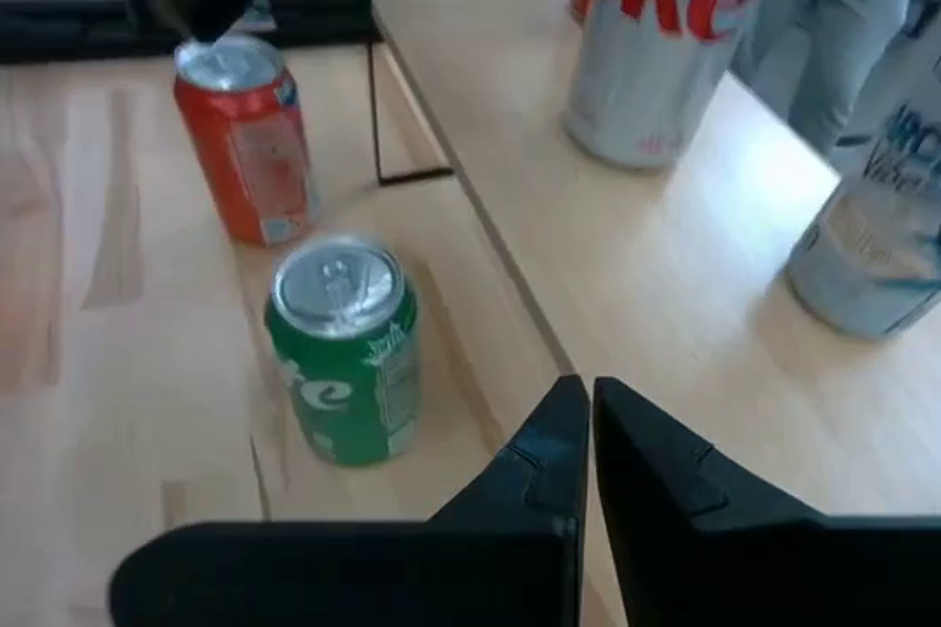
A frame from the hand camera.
If the left and right halves of the photo were swapped, would the red can at (234, 84) end up in the left half? no
Which half of the picture would contain the silver-and-red can at (661, 42), left or right, after a flip that keeps the left and right edges where they are? right
A tight bounding box around the silver-and-red can at (661, 42) must grow to also include the red can at (234, 84). Which side edge has to be pushed outward, the left or right one? left
